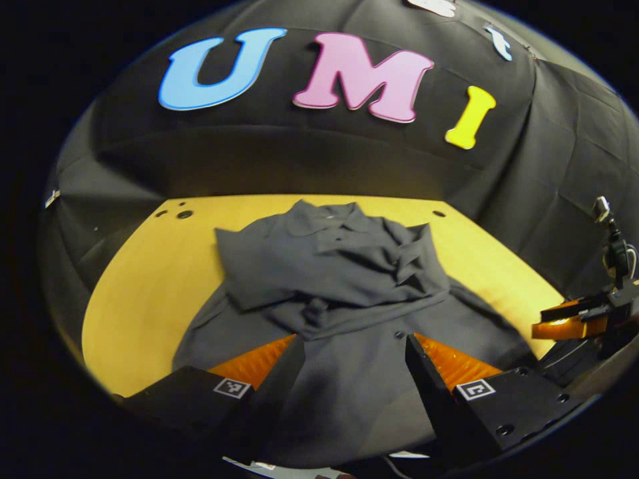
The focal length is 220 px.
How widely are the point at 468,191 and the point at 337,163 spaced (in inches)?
22.48

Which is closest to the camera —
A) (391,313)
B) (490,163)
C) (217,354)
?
(217,354)

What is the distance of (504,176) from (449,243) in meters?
0.466

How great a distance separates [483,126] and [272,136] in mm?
707

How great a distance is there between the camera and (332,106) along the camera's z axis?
1.537 ft

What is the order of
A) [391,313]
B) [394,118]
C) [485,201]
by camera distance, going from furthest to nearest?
[485,201], [394,118], [391,313]

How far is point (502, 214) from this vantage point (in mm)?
613

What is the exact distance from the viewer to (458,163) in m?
0.621

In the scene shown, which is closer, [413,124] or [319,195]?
[413,124]

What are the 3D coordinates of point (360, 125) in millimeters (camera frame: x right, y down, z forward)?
(101, -370, 519)

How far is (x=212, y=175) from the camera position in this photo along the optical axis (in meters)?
0.599

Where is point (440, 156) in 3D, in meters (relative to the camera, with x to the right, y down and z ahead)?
(0.404, -0.335, 0.601)

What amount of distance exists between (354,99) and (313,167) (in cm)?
27.0

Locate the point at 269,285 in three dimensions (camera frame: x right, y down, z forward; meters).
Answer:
(-0.079, 0.078, 0.315)

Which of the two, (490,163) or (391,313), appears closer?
(391,313)

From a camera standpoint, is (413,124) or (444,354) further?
(413,124)

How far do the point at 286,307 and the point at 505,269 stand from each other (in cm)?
59.1

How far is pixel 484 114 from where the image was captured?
1.441 ft

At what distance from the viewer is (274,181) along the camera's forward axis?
2.151 ft

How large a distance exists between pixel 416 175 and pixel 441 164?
4.30 inches

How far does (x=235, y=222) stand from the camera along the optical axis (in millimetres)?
544

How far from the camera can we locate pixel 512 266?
1.458 feet

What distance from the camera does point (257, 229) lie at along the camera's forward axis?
0.500m
